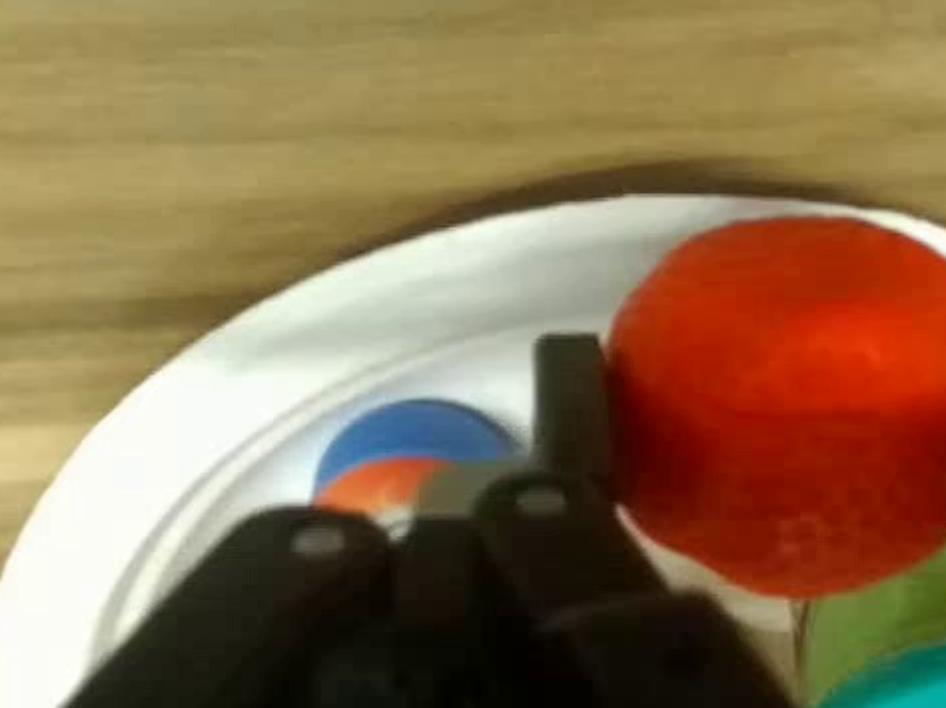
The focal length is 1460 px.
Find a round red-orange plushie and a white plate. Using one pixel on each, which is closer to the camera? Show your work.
Round red-orange plushie: at (799, 334), depth ≈ 14.9 cm
White plate: at (410, 324), depth ≈ 20.5 cm
Depths: 14.9 < 20.5
Answer: round red-orange plushie
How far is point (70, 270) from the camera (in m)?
0.214
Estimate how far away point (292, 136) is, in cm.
20.4
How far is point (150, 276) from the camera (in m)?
0.215
